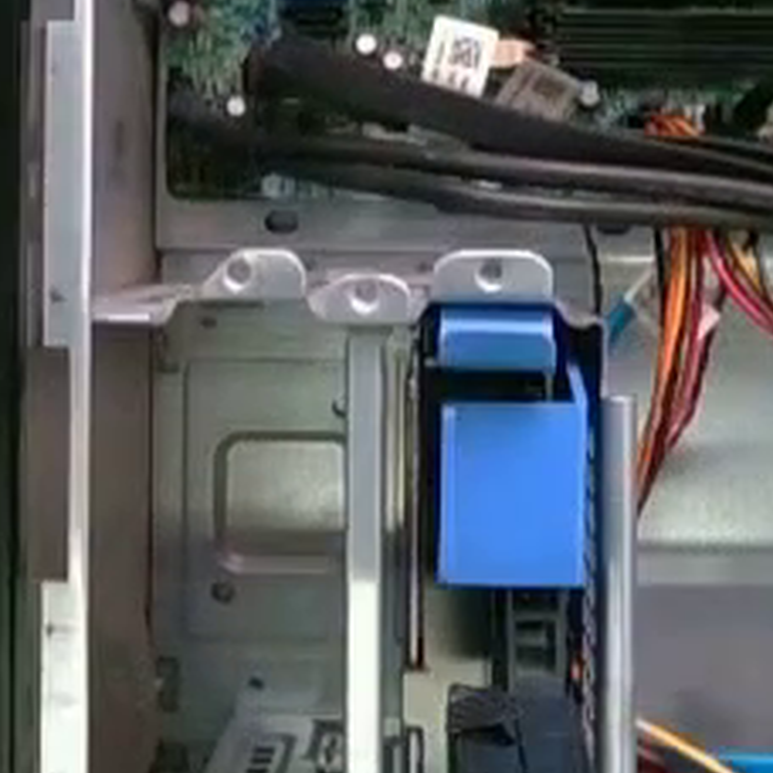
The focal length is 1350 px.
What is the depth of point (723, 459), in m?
0.35
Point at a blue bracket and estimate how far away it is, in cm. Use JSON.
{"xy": [513, 472], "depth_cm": 19.1}
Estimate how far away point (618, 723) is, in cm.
20.1
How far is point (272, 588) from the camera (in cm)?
34.3
